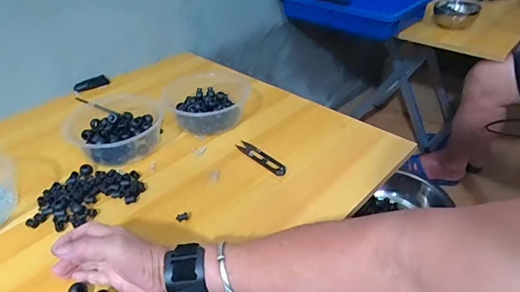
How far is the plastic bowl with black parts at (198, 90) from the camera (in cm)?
61.0
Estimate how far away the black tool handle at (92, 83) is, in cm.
72.3
